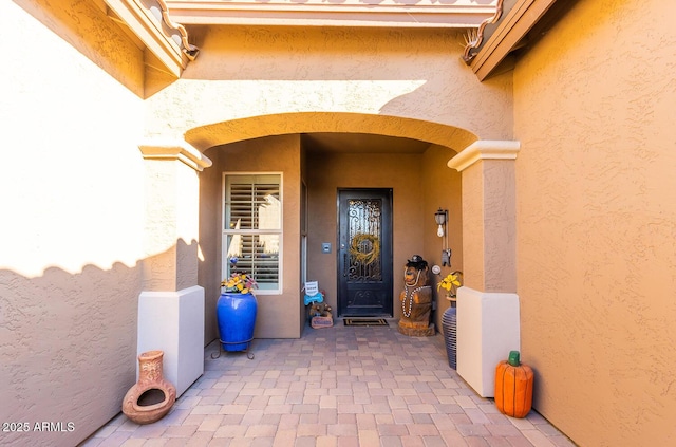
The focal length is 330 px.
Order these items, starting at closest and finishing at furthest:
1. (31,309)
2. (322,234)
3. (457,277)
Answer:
(31,309) < (457,277) < (322,234)

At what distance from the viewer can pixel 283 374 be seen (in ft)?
11.4

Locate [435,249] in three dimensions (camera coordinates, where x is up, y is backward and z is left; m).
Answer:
(-0.42, -5.20, -1.55)

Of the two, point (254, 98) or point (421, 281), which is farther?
point (421, 281)

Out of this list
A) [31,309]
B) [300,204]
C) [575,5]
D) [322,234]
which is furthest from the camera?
[322,234]

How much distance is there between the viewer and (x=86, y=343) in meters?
2.28

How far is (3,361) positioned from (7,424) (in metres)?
0.34

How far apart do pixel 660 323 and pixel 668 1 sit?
1615 millimetres

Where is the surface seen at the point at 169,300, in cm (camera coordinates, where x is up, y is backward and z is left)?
(-67, -286, 147)

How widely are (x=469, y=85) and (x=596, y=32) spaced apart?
3.35ft

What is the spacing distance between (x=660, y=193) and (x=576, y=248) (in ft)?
2.17

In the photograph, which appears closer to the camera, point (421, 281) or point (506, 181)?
point (506, 181)

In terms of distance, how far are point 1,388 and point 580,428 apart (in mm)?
3460

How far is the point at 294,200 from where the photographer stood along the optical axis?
15.8 ft

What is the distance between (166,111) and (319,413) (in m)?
2.96

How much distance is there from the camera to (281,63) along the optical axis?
118 inches

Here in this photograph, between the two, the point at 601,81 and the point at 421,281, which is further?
the point at 421,281

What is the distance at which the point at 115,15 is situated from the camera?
247cm

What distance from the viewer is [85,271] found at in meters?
2.28

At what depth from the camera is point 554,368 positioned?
8.04 feet

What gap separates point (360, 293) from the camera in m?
6.03

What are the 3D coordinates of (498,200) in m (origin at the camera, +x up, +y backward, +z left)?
(0.21, -3.00, -1.46)

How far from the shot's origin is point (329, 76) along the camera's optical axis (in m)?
3.00
